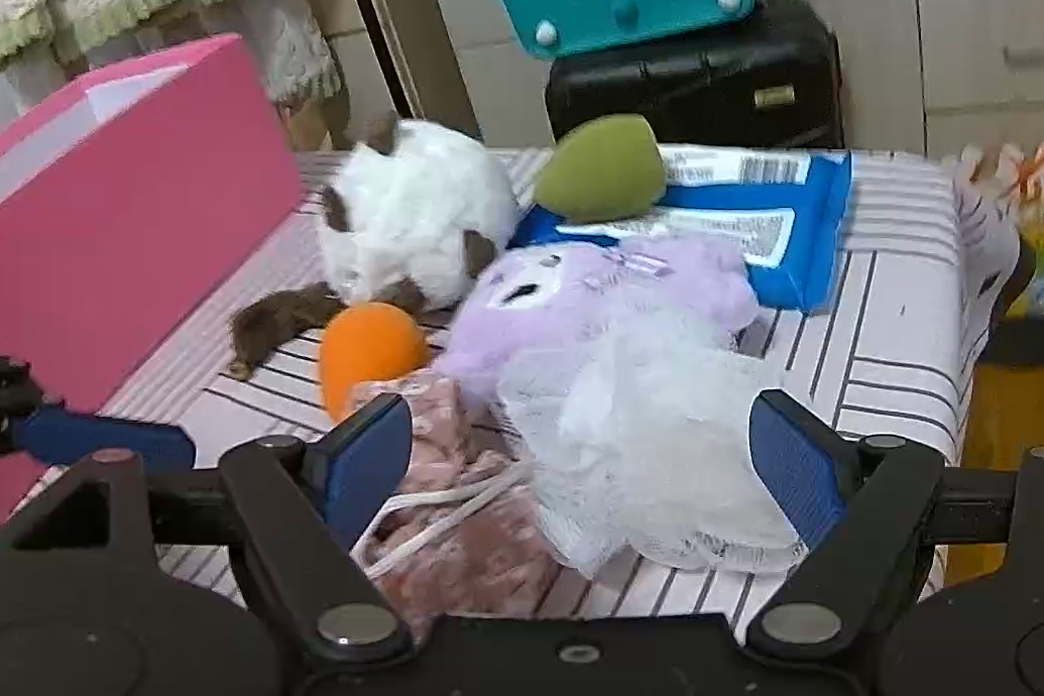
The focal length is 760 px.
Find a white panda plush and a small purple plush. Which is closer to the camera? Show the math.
White panda plush: at (419, 210), depth ≈ 27.0 cm
Small purple plush: at (565, 293), depth ≈ 23.0 cm
Comparison: 23.0 < 27.0
Closer: small purple plush
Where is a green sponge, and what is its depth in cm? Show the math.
Position in the image: (603, 174)
Opposite edges: (538, 180), (661, 159)
Size in the image = √((661 − 538)² + (180 − 159)²) = 125 px
Actual size ≈ 4.7 cm
Depth = focal length × actual size ÷ size in the image = 760 × 4.7 ÷ 125 = 28.6 cm
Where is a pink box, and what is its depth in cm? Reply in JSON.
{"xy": [72, 242], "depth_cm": 28.6}
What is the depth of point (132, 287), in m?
0.317
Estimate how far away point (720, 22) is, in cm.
83.7
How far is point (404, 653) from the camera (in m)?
0.053
